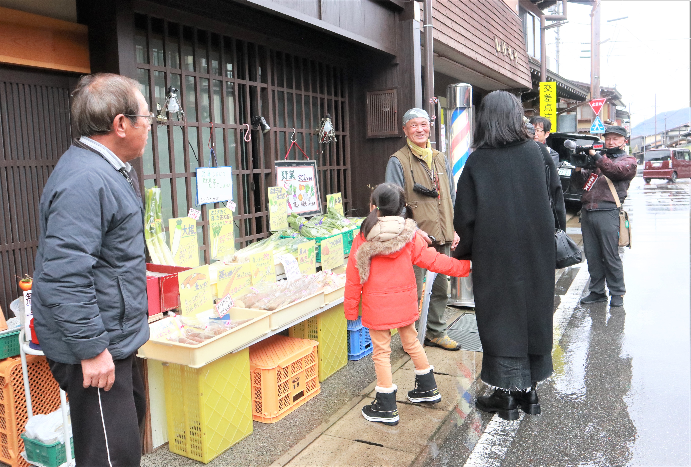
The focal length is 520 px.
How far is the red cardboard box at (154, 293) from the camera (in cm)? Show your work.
Edge pixels: (152, 276), (154, 314)
Real size ≈ 26.8 cm
Size in the image = √((154 − 152)² + (314 − 276)²) = 38 px
Depth = focal length × real size ÷ size in the image = 520 × 26.8 ÷ 38 = 366.7 cm
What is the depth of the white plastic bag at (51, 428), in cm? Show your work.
Edge pixels: (25, 427), (71, 427)
Real size ≈ 28.0 cm
Size in the image = 71 − 25 = 46 px
Depth = focal length × real size ÷ size in the image = 520 × 28.0 ÷ 46 = 316.5 cm
